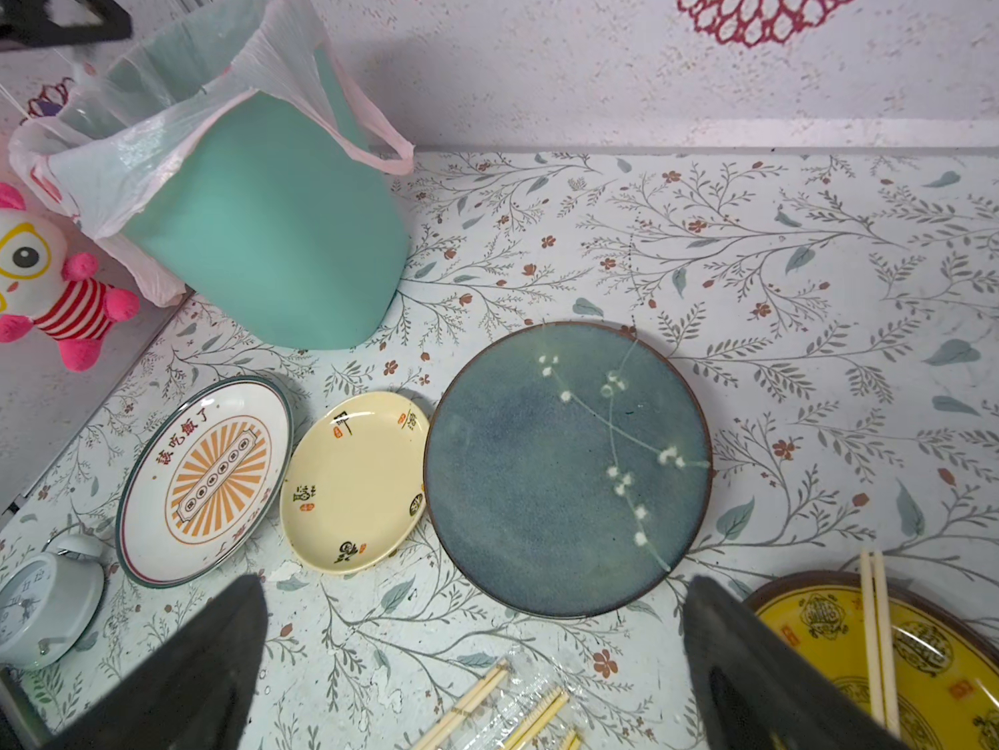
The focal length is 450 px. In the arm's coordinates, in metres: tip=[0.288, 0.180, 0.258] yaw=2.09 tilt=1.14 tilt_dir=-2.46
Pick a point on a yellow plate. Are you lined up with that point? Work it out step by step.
Yellow plate: pixel (948, 678)
Spot straight below the gripper: (608, 680)
Gap right in the picture ≈ 0.172 m
Gap up in the picture ≈ -0.001 m
Picture right, in the arm's axes = (cos(yaw), sin(yaw)) = (cos(2.09), sin(2.09)) = (-0.496, 0.868)
Picture up, in the arm's axes = (-sin(yaw), cos(yaw)) = (-0.868, -0.496)
Move = gap right × picture right + gap up × picture up = 0.172 × (-0.496, 0.868) + (-0.001) × (-0.868, -0.496) = (-0.084, 0.150) m
Target = tip + move = (0.288, 0.180) + (-0.084, 0.150) = (0.204, 0.330) m
Distance to move = √((-0.084)² + 0.150²) = 0.172 m
Lined up (within 0.02 m)? 0.172 ≥ 0.02, so no
